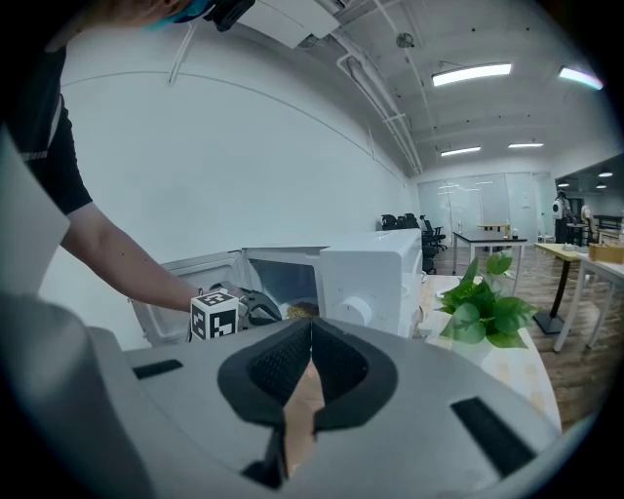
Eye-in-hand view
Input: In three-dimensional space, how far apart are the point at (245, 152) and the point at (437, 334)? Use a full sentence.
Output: Between the point at (245, 152) and the point at (437, 334), the distance is 114.2 centimetres.
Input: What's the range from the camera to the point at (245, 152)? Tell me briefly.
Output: The depth of the point at (245, 152) is 74.0 centimetres.
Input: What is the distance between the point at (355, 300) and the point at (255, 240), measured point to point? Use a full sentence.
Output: The distance of the point at (355, 300) from the point at (255, 240) is about 76.8 centimetres.
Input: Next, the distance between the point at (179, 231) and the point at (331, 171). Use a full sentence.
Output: The actual distance between the point at (179, 231) and the point at (331, 171) is close to 126.5 centimetres.
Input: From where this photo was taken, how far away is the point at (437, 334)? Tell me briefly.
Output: The point at (437, 334) sits 25.7 centimetres from the camera.
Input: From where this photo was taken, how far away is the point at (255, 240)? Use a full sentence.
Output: Looking through the camera, the point at (255, 240) is about 81.5 centimetres away.
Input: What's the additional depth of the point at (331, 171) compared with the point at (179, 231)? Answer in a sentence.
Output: The distance from the camera to the point at (331, 171) minus the distance to the point at (179, 231) comes out to 75.3 centimetres.
